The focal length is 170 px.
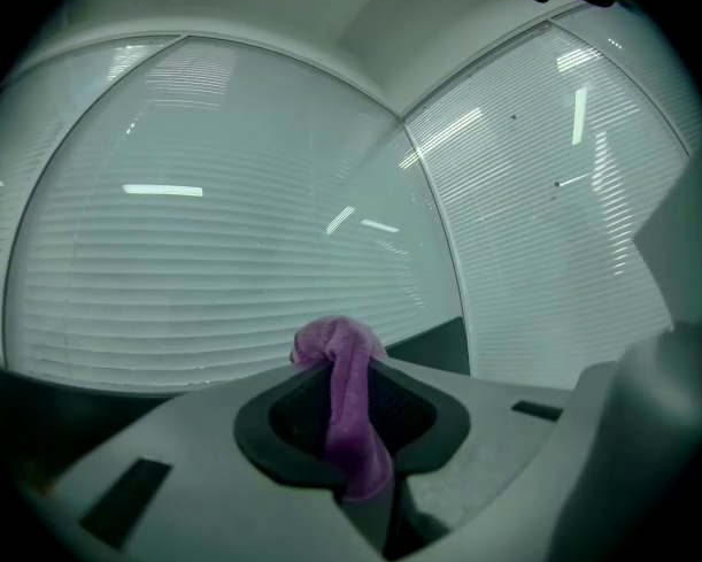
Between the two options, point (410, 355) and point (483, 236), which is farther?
point (483, 236)

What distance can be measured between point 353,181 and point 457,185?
580mm

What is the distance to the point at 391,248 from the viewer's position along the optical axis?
1.509ft

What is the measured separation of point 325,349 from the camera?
10.1cm

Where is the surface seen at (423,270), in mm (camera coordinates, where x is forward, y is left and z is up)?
(539, -235, 33)

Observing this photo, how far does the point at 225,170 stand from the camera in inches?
9.37

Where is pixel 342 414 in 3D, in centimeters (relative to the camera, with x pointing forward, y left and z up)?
(9.0, 0.5, -8.0)

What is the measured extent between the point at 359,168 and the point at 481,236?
0.576 m

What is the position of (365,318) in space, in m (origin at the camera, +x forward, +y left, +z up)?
(0.357, -0.031, -0.080)

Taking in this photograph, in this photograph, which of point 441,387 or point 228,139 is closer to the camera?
point 441,387

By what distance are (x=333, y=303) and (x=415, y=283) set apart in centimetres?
28.6

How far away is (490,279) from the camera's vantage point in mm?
609

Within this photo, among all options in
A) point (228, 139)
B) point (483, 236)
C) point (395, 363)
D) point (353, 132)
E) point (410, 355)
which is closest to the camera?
point (395, 363)

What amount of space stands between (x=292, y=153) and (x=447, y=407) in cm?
47.3

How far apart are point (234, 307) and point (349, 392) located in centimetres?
20.9

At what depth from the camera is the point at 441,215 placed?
0.753 m

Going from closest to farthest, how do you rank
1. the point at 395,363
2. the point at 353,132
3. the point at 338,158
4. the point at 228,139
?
the point at 395,363
the point at 228,139
the point at 338,158
the point at 353,132

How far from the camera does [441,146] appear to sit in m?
0.700

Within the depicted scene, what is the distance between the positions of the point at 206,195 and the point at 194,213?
0.037m

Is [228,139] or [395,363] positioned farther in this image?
[228,139]

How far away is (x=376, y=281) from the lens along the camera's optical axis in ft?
1.309

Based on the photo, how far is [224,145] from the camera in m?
0.240

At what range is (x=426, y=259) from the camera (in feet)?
1.871
